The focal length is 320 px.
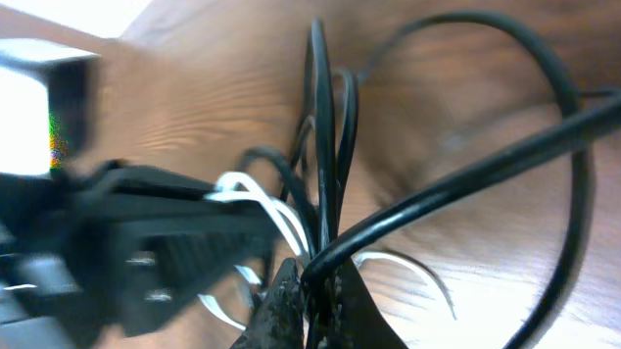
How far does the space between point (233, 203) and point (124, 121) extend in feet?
2.256

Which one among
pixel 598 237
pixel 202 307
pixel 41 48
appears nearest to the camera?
pixel 41 48

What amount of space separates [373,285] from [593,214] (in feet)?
0.498

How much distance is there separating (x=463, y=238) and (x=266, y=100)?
0.253m

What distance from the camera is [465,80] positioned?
0.728ft

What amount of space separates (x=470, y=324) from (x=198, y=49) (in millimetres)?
496

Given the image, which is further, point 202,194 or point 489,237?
point 489,237

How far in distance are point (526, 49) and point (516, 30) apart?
15 mm

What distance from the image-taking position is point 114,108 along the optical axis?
774mm

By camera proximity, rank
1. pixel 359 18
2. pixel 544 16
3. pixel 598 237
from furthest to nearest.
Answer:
pixel 359 18 > pixel 544 16 > pixel 598 237

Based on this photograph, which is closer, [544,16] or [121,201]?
[121,201]

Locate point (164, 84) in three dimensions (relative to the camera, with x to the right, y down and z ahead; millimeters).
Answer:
(-266, -163, 574)

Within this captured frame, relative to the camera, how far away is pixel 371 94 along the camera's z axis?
27.4 centimetres

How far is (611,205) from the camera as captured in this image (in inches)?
6.62

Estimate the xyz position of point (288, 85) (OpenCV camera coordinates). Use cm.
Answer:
(-2.4, -9.6, 34.6)

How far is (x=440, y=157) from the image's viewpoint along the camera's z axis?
0.231m

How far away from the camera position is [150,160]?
593mm

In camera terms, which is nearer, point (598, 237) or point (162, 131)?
point (598, 237)

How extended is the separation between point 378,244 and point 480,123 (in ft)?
0.390

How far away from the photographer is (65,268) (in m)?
0.109

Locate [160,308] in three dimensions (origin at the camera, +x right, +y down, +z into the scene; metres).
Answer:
(-0.066, 0.059, 0.139)

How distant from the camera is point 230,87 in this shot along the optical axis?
0.423m

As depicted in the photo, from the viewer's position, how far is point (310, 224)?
0.368 feet
